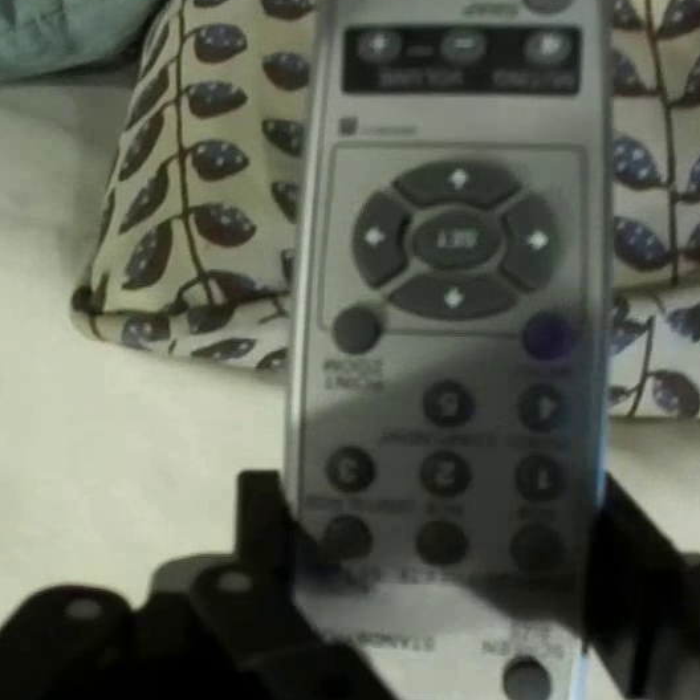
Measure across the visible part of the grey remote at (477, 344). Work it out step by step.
Physical size ~ 4.7 cm
Edge pixels: (293, 339), (603, 348)
Size in pixels = sqrt((603 - 293)**2 + (348 - 339)**2) = 310 px
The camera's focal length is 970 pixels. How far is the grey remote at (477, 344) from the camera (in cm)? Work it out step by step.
Distance = focal length * physical size / size in pixels = 970 * 4.7 / 310 = 14.7 cm
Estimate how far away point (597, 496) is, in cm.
14.7
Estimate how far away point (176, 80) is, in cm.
27.5
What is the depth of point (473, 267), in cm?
15.0
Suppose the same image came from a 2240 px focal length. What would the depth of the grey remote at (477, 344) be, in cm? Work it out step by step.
Distance = focal length * physical size / size in pixels = 2240 * 4.7 / 310 = 34.0 cm
